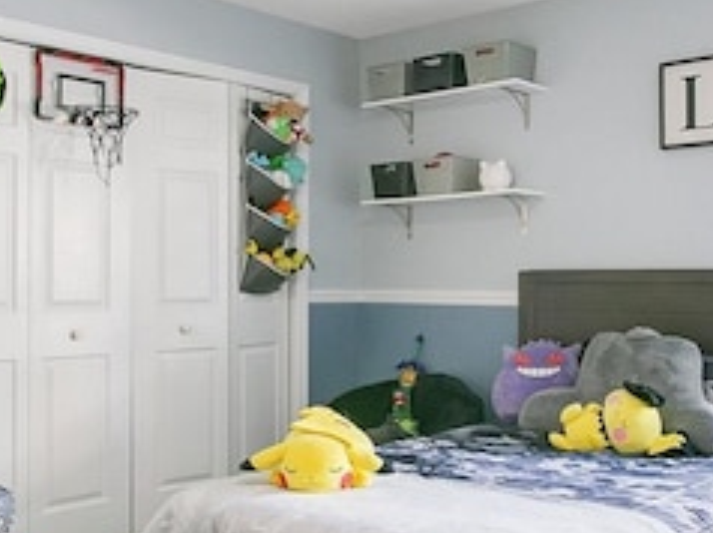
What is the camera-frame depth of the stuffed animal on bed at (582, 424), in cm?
346.7
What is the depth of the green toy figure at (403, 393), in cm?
454.3
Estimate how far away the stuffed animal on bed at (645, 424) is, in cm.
333.8
